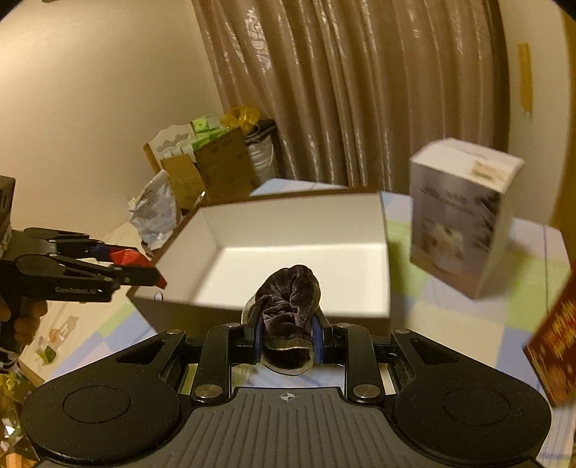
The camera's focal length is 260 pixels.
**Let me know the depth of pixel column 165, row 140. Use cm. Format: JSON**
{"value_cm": 135.6}

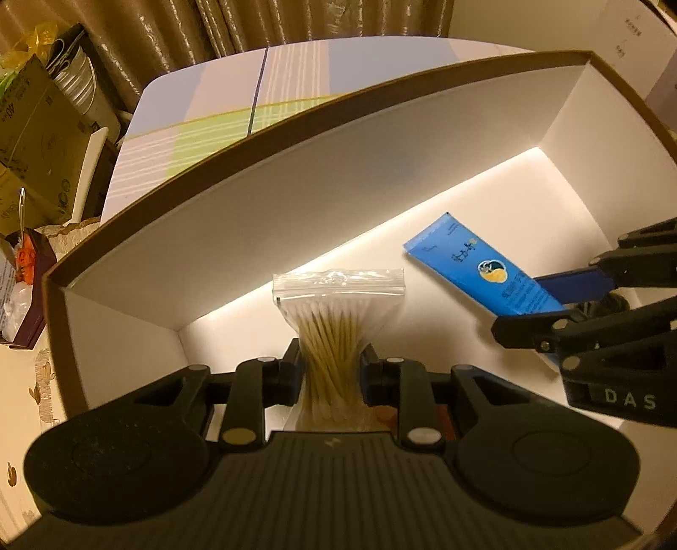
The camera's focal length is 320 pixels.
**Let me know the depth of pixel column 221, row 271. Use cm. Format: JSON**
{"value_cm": 15.8}

